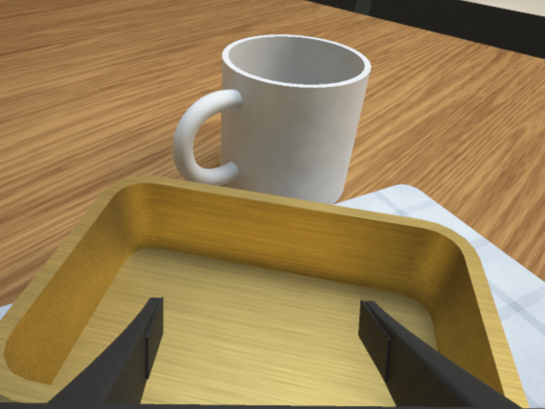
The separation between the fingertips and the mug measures 10.5 cm.
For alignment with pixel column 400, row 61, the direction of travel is right.
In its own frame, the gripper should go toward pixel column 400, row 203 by 9.0 cm right and 0.9 cm up.
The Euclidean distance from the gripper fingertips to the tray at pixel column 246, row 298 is 6.0 cm.
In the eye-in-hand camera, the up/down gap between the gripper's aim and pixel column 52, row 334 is 1.5 cm down.
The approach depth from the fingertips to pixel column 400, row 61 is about 34.5 cm.
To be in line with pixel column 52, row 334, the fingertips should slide 7.1 cm left.
